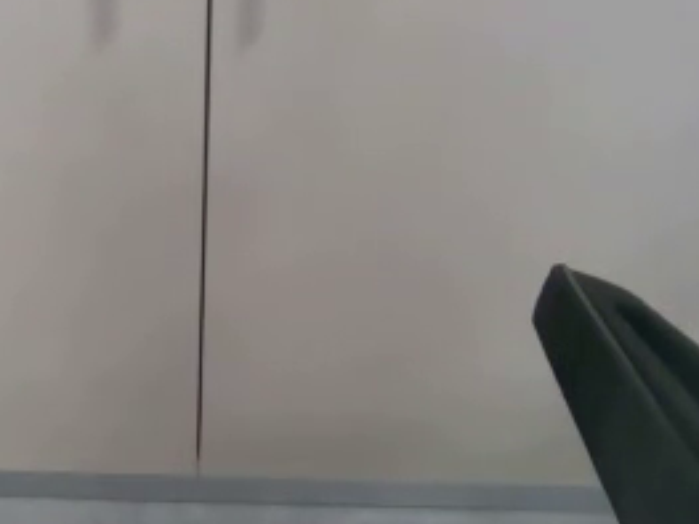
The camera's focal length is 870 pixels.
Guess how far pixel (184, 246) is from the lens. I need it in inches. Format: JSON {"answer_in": 23.0}
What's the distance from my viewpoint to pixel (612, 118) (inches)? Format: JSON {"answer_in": 22.2}
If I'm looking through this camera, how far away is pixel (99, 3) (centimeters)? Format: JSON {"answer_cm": 47.3}
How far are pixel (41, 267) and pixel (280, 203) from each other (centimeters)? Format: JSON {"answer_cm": 17.3}
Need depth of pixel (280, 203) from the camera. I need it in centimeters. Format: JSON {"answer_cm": 57.2}
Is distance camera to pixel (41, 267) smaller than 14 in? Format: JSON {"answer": false}
